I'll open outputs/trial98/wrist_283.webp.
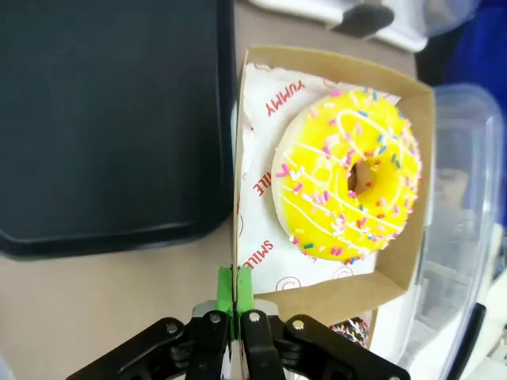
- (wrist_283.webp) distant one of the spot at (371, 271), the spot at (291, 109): the spot at (371, 271)
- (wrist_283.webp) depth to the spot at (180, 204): 25.8 centimetres
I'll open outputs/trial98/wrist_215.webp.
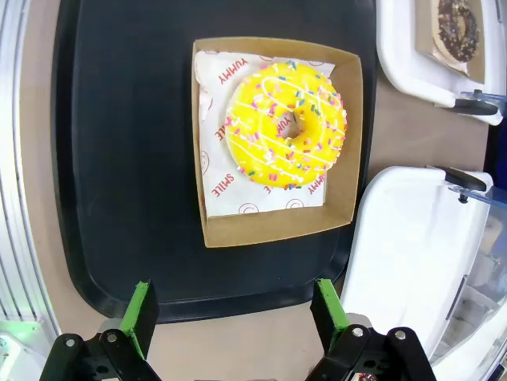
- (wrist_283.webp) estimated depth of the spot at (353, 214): 12.5 centimetres
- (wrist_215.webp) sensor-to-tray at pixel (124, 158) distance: 20.3 centimetres
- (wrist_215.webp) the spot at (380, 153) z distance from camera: 27.9 centimetres
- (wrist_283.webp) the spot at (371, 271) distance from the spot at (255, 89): 14.3 centimetres
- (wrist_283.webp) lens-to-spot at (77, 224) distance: 22.3 centimetres
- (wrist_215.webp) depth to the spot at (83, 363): 7.5 centimetres
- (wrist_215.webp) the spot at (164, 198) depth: 22.2 centimetres
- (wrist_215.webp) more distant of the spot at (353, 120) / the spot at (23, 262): the spot at (23, 262)
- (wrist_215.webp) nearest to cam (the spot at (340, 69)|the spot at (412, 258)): the spot at (340, 69)
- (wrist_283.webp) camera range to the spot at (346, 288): 17.1 centimetres
